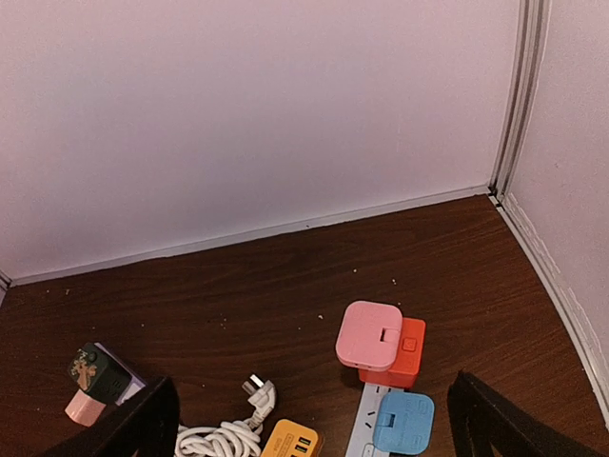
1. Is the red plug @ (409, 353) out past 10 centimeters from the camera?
Yes.
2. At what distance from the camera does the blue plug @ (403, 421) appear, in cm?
Roughly 27.3 centimeters.
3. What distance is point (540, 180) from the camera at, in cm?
Approximately 43.2 centimeters.
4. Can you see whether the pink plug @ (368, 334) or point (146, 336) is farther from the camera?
I'd go with point (146, 336).
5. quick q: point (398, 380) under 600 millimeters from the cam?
Yes.
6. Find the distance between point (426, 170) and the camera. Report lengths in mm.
Close to 511 millimeters.
